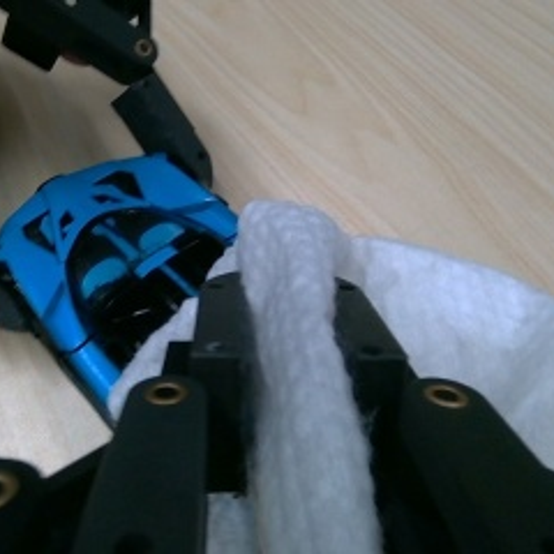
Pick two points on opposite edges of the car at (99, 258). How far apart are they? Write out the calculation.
True size ≈ 6.6 cm
Edge pixels: (40, 329), (177, 167)
Size in pixels = √((177 − 40)² + (329 − 167)²) = 212 px
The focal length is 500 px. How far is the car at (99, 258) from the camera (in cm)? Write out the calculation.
Depth = focal length × true size ÷ size in pixels = 500 × 6.6 ÷ 212 = 15.6 cm
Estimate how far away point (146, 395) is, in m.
0.068
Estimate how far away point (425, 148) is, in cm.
19.5
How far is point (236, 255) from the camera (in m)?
0.121
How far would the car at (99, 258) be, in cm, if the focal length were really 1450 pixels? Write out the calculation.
Depth = focal length × true size ÷ size in pixels = 1450 × 6.6 ÷ 212 = 45.1 cm
